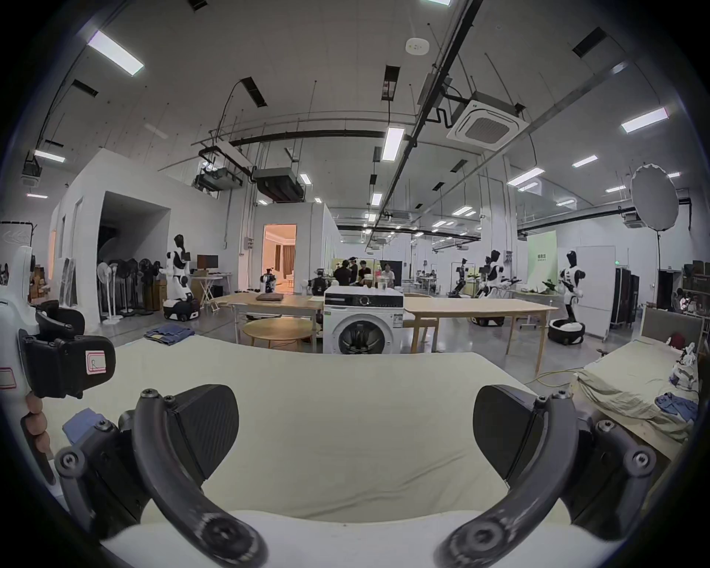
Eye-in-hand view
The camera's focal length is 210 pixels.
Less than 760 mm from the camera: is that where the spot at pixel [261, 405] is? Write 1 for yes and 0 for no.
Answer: 1
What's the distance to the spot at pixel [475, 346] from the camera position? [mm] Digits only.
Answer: 2643
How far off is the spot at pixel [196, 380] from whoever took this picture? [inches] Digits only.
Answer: 23.5
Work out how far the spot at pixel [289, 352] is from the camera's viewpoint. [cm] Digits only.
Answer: 104.3
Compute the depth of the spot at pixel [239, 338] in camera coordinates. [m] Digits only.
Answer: 1.778
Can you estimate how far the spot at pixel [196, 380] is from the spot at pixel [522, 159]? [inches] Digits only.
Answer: 346.5
